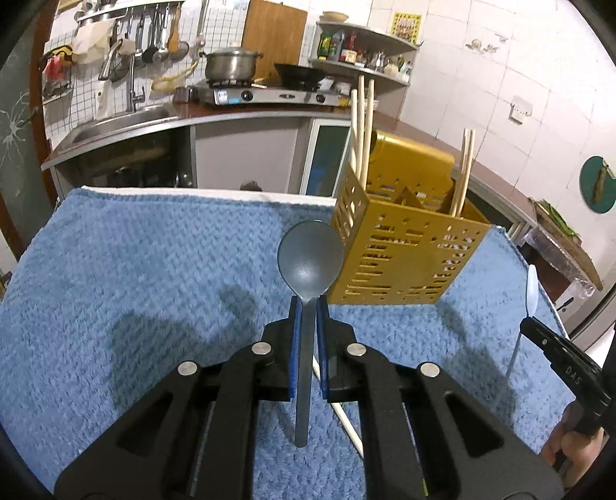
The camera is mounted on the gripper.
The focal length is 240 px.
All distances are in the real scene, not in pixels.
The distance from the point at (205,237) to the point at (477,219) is 32 centimetres.
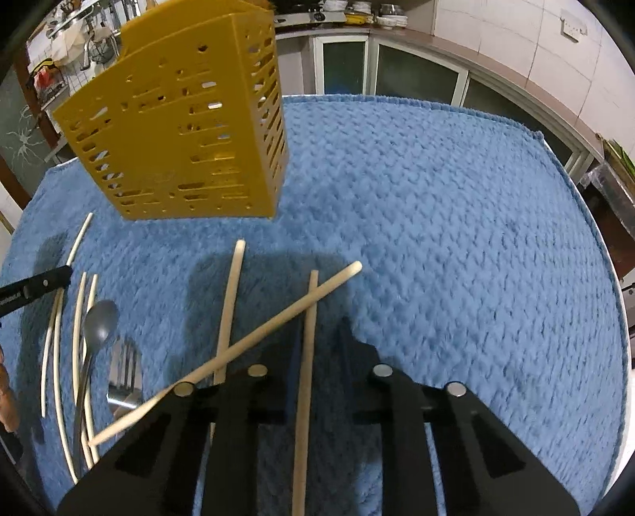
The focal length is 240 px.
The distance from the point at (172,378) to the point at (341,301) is 10 centimetres.
